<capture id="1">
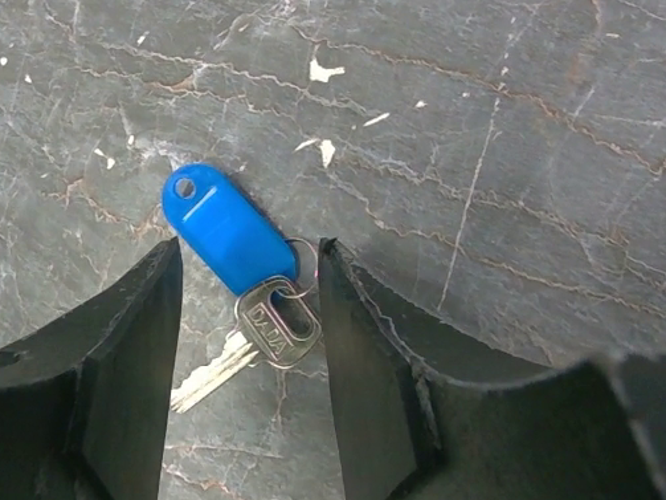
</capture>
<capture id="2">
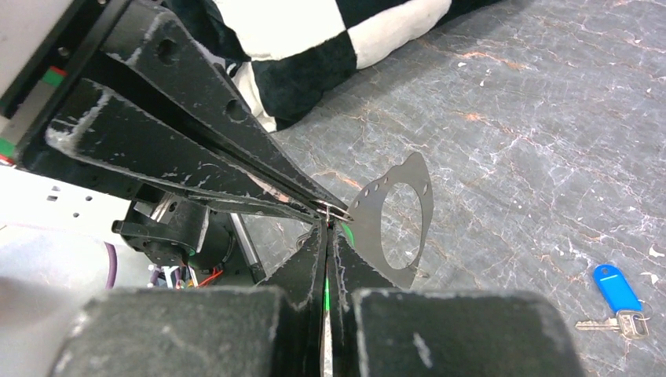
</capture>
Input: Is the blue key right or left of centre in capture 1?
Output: left
